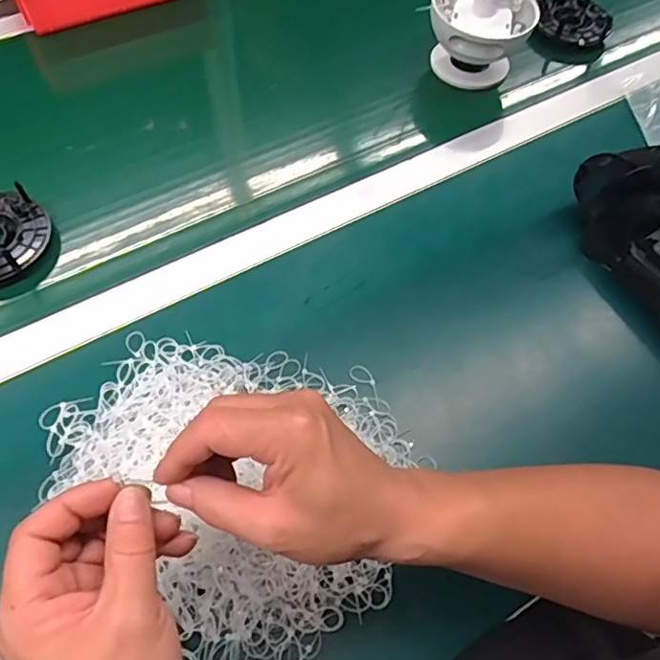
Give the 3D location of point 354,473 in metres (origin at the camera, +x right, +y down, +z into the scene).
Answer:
(0.012, 0.070, 0.280)

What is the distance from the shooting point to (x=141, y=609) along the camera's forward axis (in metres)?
0.261

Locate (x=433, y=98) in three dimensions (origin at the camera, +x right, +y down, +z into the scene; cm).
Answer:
(12.6, -28.4, 68.8)

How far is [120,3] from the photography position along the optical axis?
0.671 meters

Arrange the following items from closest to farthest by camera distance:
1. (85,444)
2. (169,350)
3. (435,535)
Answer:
(435,535), (85,444), (169,350)

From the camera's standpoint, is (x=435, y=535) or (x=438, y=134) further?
(x=438, y=134)

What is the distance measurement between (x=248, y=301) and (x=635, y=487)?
1.065 ft

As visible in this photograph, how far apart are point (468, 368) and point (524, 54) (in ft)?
1.455

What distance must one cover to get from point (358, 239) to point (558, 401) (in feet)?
0.745

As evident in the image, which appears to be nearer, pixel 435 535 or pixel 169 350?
pixel 435 535

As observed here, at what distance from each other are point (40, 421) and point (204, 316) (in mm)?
151

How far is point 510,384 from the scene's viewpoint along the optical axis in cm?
47.9

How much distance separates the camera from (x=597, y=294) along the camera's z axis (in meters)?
0.529

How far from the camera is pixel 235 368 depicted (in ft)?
1.535

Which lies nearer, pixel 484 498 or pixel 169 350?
pixel 484 498

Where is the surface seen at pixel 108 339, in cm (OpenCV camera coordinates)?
(-18.8, 0.8, 48.2)

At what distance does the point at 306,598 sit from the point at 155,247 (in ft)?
1.096

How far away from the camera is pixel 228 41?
2.775 feet

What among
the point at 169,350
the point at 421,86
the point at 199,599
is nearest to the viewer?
the point at 199,599

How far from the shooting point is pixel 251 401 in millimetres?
295

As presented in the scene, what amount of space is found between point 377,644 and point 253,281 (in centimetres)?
30.2

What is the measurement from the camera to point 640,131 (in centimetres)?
60.6

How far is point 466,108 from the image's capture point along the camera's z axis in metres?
0.693
